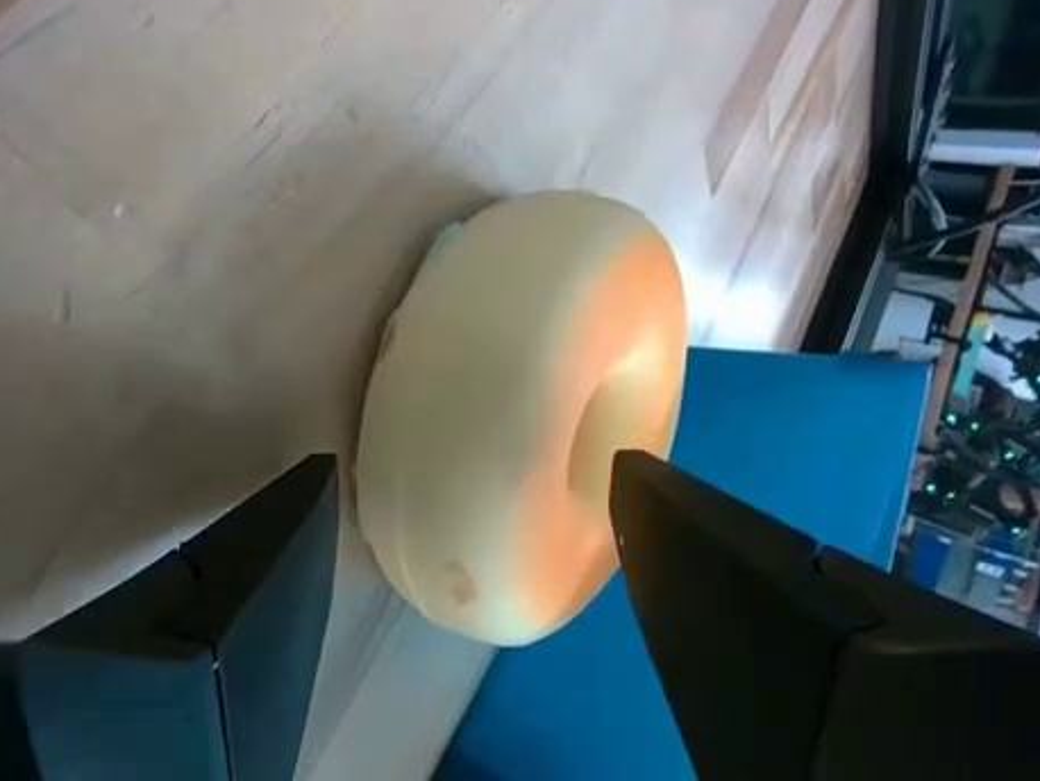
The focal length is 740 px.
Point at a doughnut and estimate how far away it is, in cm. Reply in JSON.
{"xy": [525, 384], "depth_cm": 10.1}
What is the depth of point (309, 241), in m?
0.091
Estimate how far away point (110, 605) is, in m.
0.063
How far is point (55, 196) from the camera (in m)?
0.066
